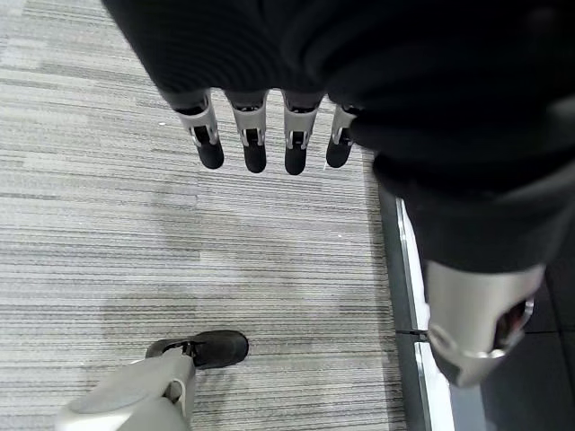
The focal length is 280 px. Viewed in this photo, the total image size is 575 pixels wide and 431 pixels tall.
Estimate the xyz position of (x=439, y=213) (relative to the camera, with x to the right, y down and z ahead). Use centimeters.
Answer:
(2.6, -0.3, 4.9)

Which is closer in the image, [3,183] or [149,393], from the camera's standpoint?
[149,393]

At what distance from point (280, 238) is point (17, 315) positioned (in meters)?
0.506

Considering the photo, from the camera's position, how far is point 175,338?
544 millimetres

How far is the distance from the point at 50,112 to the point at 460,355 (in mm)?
841

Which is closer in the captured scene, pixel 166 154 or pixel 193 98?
pixel 193 98

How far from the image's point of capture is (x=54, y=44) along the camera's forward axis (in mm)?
659

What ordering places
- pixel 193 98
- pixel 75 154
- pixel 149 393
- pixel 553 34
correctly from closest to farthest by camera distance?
pixel 553 34
pixel 193 98
pixel 149 393
pixel 75 154

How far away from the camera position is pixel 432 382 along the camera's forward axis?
479mm

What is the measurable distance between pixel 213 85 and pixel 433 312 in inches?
3.19

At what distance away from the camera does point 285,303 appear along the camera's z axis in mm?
607

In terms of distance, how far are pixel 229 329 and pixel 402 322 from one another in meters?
0.353

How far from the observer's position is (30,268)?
1.717 ft

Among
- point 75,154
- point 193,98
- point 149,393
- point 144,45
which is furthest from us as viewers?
point 75,154

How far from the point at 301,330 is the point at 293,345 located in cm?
3.3

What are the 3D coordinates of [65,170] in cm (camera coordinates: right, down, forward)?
(-47.6, -12.9, 58.4)

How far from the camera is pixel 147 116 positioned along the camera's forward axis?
658 millimetres

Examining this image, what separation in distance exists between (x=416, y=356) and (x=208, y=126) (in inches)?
20.33

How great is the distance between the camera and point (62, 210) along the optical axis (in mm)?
562

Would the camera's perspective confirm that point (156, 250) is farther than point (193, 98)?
Yes

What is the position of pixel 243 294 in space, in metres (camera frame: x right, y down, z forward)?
(-0.108, 0.133, 0.593)

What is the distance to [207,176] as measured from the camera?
64.8cm

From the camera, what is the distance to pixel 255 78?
0.069 meters
